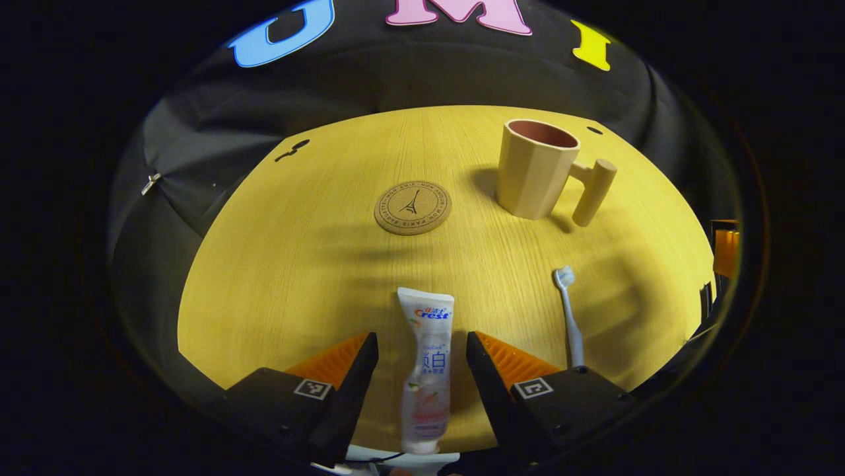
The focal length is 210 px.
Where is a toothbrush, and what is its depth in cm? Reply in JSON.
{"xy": [564, 275], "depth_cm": 15.0}
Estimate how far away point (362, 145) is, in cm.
36.5
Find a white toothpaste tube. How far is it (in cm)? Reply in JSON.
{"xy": [426, 308], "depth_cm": 14.3}
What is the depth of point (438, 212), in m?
0.222
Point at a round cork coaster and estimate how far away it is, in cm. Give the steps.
Pixel: (414, 205)
Endpoints: (375, 207), (450, 207)
Size in the image = 450 − 375 = 75 px
Actual size ≈ 8.6 cm
Depth = focal length × actual size ÷ size in the image = 210 × 8.6 ÷ 75 = 24.1 cm
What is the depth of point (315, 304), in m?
0.175
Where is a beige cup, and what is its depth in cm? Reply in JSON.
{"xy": [541, 147], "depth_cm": 13.1}
